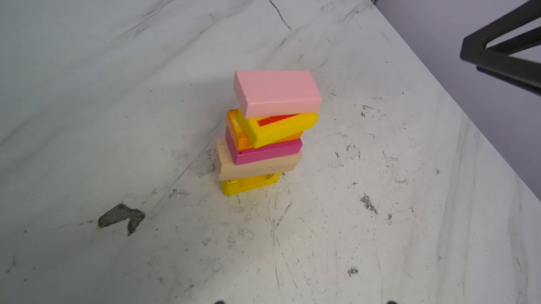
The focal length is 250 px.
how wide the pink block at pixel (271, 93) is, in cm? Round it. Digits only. 3
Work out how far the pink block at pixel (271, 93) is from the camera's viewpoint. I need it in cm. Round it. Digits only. 17
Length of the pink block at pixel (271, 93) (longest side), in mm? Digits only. 62
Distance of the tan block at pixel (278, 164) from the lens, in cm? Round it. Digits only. 24
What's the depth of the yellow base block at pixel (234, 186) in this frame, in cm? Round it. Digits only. 24
